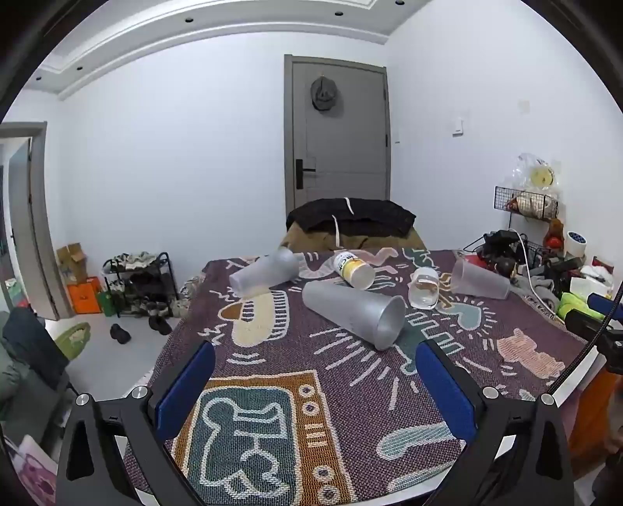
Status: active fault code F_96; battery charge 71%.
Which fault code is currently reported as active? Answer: The active fault code is F_96.
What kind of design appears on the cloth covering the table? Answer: Abstract, hand-drawn-style figures and shapes
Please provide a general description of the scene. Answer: A table draped in a purple patterned cloth holds several cups and containers, with dark gripper jaws bearing blue pads in the foreground. Behind it are white walls, a grey door and a rack of shoes, while assorted items are crowded together on the right.
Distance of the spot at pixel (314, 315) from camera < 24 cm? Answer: No.
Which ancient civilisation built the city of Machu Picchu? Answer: Machu Picchu was built by the Inca civilisation.
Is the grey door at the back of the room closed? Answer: Yes, it is closed.
